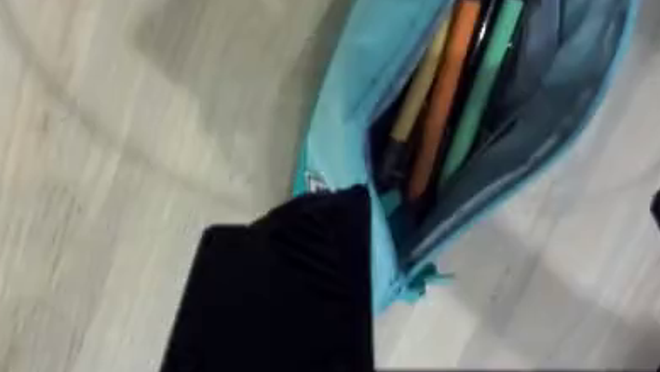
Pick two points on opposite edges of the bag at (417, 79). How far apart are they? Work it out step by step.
True span ≈ 11.2 cm
Opposite edges: (338, 40), (561, 152)
Span in the image = √((561 - 338)² + (152 - 40)²) = 250 px
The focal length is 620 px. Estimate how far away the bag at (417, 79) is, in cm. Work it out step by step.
Distance = focal length × true span / span in the image = 620 × 11.2 / 250 = 27.8 cm
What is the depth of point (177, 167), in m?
0.34
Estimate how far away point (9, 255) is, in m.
0.34
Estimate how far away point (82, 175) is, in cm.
33.4
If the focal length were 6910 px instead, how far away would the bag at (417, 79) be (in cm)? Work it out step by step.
Distance = focal length × true span / span in the image = 6910 × 11.2 / 250 = 309.6 cm
